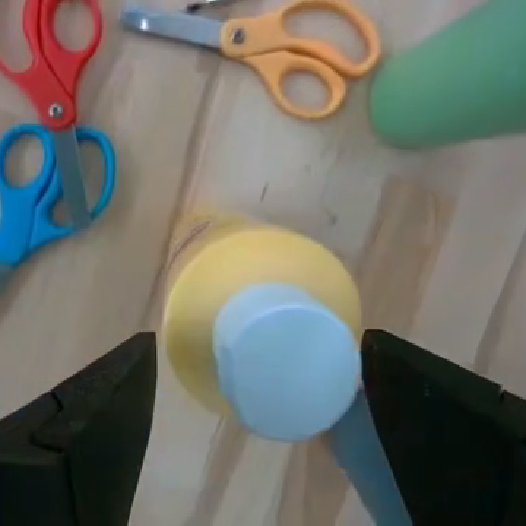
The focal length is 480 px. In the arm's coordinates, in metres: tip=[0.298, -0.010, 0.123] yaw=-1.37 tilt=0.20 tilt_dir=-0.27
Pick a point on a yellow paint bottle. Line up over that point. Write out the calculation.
Yellow paint bottle: at (260, 344)
Going straight down, the gripper lands at: (261, 350)
Error right in the image: about -0.004 m
Error up in the image: about 0.009 m
Image right, in the arm's axes = (cos(yaw), sin(yaw)) = (cos(-1.37), sin(-1.37)) = (0.199, -0.980)
Image up, in the arm's axes = (-sin(yaw), cos(yaw)) = (0.980, 0.199)
Move = error right * image right + error up * image up = -0.004 * (0.199, -0.980) + 0.009 * (0.980, 0.199) = (0.008, 0.006) m
New position = tip + move = (0.298, -0.010) + (0.008, 0.006) = (0.306, -0.004) m
Distance to move = sqrt(0.008^2 + 0.006^2) = 0.010 m
Lined up before moving (within 0.02 m)? 0.010 < 0.02, so yes
